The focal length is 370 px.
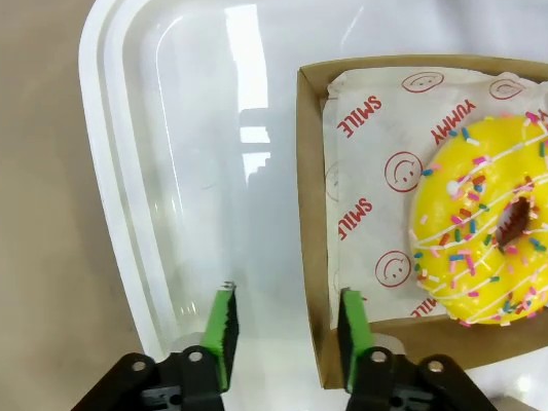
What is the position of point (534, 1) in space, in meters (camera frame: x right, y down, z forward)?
(0.139, -0.109, 0.142)

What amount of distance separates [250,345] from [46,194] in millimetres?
140

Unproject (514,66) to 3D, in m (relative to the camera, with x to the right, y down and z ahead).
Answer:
(0.110, -0.064, 0.139)

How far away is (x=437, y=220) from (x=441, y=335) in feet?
0.22

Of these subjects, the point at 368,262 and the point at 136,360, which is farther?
the point at 368,262

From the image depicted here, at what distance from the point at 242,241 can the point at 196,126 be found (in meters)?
0.06

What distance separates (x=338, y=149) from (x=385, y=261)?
0.06 m

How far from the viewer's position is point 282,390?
202 millimetres

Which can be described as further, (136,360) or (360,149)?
(360,149)

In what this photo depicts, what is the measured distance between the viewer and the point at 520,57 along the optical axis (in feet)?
0.50

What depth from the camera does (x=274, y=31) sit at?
6.27 inches

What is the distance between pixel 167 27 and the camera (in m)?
0.16

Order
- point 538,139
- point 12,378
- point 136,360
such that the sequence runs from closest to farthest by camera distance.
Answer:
point 136,360 < point 538,139 < point 12,378

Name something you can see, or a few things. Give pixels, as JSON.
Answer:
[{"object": "cardboard box", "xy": [311, 219]}]

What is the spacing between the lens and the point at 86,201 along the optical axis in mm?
179

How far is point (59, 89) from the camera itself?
0.17m

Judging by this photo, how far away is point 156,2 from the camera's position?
5.69 inches

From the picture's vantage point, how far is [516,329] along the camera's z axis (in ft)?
0.54
